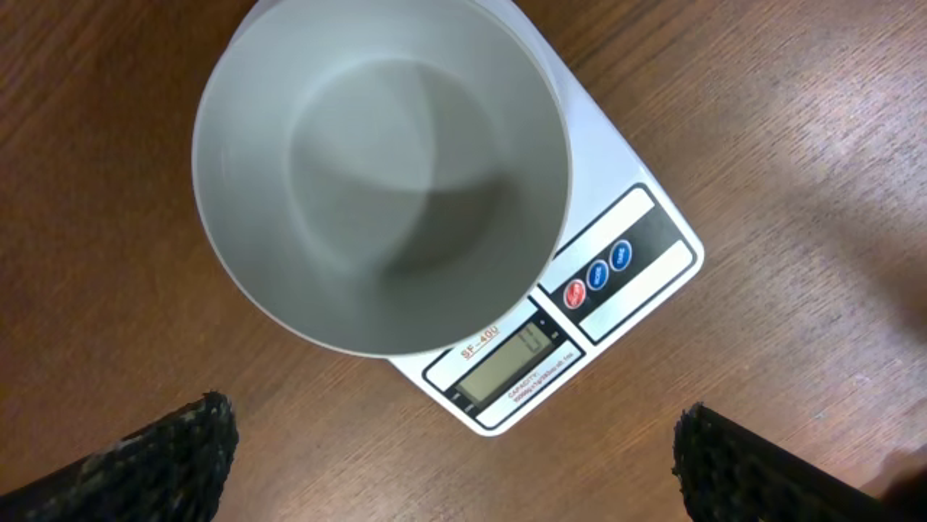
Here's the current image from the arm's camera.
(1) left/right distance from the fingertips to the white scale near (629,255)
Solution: Right by 8.1 cm.
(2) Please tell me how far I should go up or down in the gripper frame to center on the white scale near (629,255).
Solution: Down by 2.6 cm.
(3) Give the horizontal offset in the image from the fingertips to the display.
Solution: Right by 3.3 cm.
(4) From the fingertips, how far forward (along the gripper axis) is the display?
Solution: 12.6 cm.
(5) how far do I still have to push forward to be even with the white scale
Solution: 13.6 cm.
